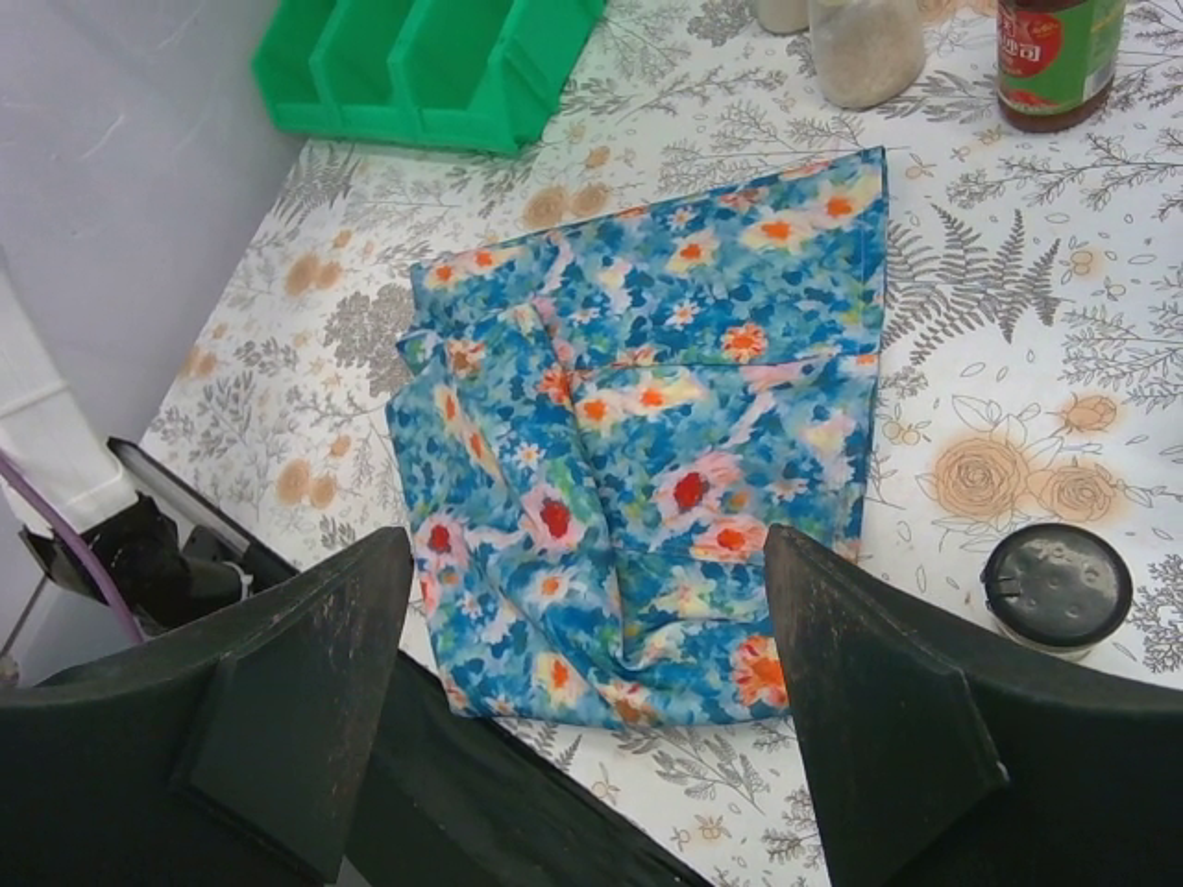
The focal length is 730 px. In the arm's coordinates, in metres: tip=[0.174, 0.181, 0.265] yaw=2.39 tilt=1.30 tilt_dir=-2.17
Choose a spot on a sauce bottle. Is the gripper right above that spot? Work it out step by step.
Sauce bottle: at (1058, 45)
Where the gripper would land: (843, 665)
Error right in the picture ≈ 0.146 m
Error up in the picture ≈ 0.268 m
Picture right, in the arm's axes = (cos(yaw), sin(yaw)) = (cos(2.39), sin(2.39)) = (-0.731, 0.683)
Picture up, in the arm's axes = (-sin(yaw), cos(yaw)) = (-0.683, -0.731)
Move = error right * picture right + error up * picture up = 0.146 * (-0.731, 0.683) + 0.268 * (-0.683, -0.731) = (-0.290, -0.096) m
Target = tip + move = (0.174, 0.181) + (-0.290, -0.096) = (-0.116, 0.085) m
Length of the move = sqrt((-0.290)^2 + (-0.096)^2) = 0.305 m
Lined up (within 0.02 m)? 0.305 >= 0.02, so no
